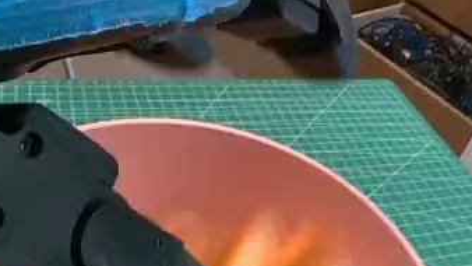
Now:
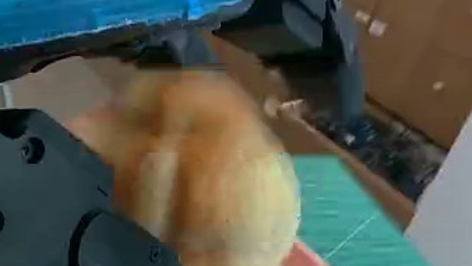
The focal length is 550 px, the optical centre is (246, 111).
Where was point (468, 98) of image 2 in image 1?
out of view
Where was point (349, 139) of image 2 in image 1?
[406, 54]
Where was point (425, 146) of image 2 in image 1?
out of view
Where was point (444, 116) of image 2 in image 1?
out of view
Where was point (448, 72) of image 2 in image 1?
out of view
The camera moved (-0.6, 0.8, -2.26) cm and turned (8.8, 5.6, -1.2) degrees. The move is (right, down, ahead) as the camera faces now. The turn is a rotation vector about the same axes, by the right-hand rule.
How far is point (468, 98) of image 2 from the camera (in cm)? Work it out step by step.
Same point in image 1: out of view, so can't triangulate
Depth ≈ 161.2 cm
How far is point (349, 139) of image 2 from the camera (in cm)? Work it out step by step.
Same point in image 1: (406, 54)
Lens distortion: small
With the camera's turn undone = (406, 54) rotated by (-8.8, -5.6, 1.2) degrees = (349, 142)
Shift in y = 142 − 139 = 3 px, too small to triangulate
Depth ≈ 169.0 cm
